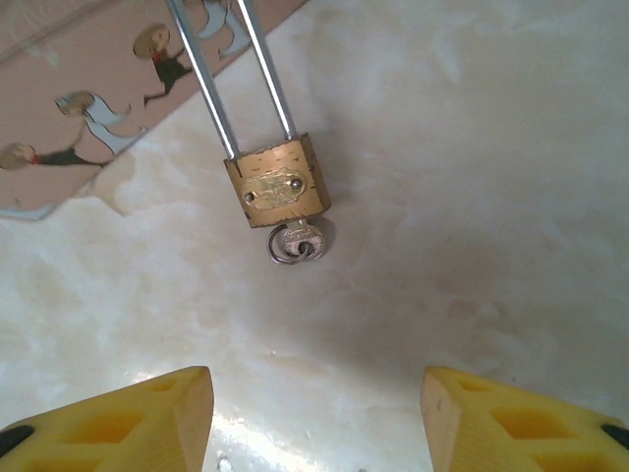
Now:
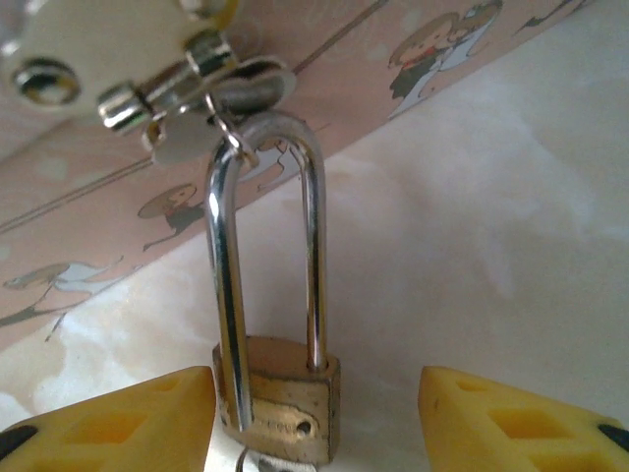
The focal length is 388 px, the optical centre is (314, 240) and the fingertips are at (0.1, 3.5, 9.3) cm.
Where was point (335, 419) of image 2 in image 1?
[317, 173]
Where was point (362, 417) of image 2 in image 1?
[348, 180]
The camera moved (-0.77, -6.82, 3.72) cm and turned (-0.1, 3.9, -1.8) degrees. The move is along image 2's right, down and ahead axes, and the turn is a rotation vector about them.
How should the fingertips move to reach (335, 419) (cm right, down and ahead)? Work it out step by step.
Same point in image 1: (317, 173)
Lens distortion: small
Corrected for the turn = (317, 173) rotated by (0.1, -3.9, 1.8) degrees = (293, 172)
Parallax in y = 172 - 419 = -247 px
Pixels from centre = 172 - 240 = -68 px
Depth = (focal length · move down - pixels from centre · move ahead) / parallax = (388 · (-6.82) - (-68) · 3.72) / (-247) = (-2646.16 - (-252.96)) / (-247) = -2393.2 / (-247) = 9.7 cm
Right of the camera = (x - centre x) · depth / focal length = (335 - 314) · 9.7 / 388 = 0.5 cm
Down from the camera = (y - centre y) · depth / focal length = (419 - 240) · 9.7 / 388 = 4.5 cm
Offset = (right, down, depth) - fingertips = (0.5, 4.5, 9.7) - (0.1, 3.5, 9.3) = (0.4, 1.0, 0.4) cm
Between the fingers? maybe
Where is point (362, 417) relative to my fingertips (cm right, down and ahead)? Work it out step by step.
Same point in image 1: (348, 180)
Lens distortion: small
Corrected for the turn = (348, 180) rotated by (0.1, -3.9, 1.8) degrees = (323, 180)
Parallax in y = 180 - 417 = -237 px
Pixels from centre = 180 - 240 = -60 px
Depth = (focal length · move down - pixels from centre · move ahead) / parallax = (388 · (-6.82) - (-60) · 3.72) / (-237) = (-2646.16 - (-223.2)) / (-237) = -2422.96 / (-237) = 10.2 cm
Right of the camera = (x - centre x) · depth / focal length = (362 - 314) · 10.2 / 388 = 1.3 cm
Down from the camera = (y - centre y) · depth / focal length = (417 - 240) · 10.2 / 388 = 4.7 cm
Offset = (right, down, depth) - fingertips = (1.3, 4.7, 10.2) - (0.1, 3.5, 9.3) = (1.2, 1.2, 0.9) cm
Between the fingers? maybe
